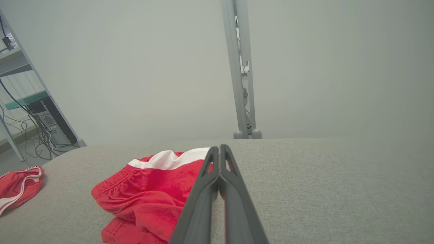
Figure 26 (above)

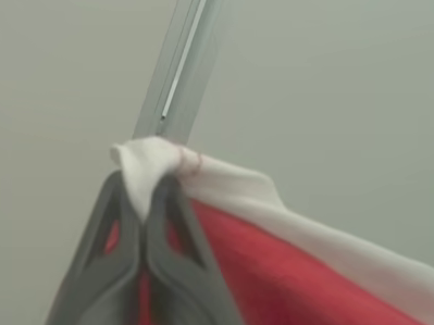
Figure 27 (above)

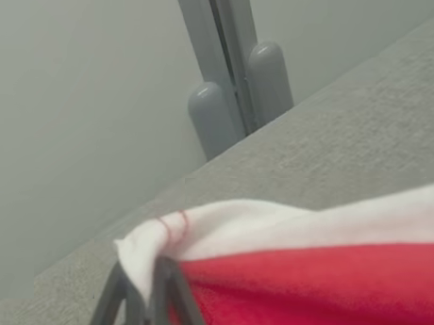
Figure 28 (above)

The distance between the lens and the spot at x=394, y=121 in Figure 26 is 52.2 centimetres.
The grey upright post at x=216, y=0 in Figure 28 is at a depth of 43.5 centimetres.
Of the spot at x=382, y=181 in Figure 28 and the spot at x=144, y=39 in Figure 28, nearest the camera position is the spot at x=382, y=181 in Figure 28.
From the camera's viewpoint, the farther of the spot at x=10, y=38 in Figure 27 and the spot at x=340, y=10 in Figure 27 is the spot at x=340, y=10 in Figure 27.
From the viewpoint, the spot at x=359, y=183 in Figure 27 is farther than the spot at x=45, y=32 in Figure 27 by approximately 24.1 centimetres.
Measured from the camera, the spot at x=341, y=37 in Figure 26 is 46.0 centimetres away.
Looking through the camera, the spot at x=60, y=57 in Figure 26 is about 71.9 centimetres away.
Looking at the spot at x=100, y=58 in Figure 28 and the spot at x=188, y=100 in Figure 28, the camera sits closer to the spot at x=100, y=58 in Figure 28.
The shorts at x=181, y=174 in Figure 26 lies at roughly 24.0 centimetres from the camera.
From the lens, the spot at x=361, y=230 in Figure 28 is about 14.7 centimetres away.
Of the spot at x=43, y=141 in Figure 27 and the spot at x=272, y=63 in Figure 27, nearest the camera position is the spot at x=43, y=141 in Figure 27.
